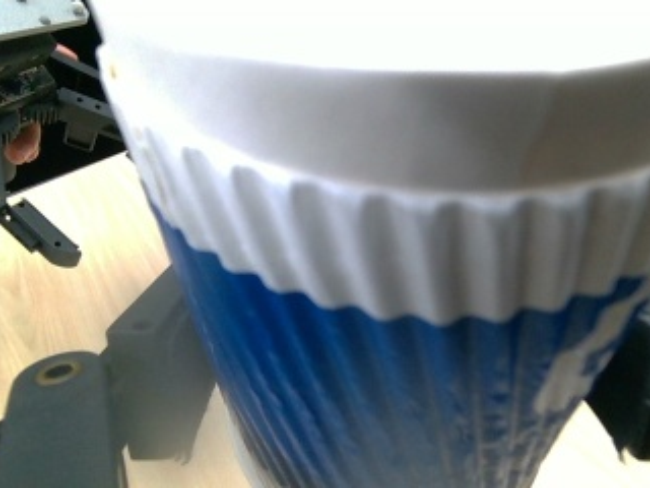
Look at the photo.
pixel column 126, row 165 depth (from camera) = 0.577 meters.
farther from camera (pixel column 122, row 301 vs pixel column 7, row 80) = Pixel column 122, row 301.
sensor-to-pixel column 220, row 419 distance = 0.345 meters.
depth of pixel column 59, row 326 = 0.418 meters.
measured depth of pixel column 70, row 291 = 0.445 meters.
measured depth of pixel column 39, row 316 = 0.428 meters.
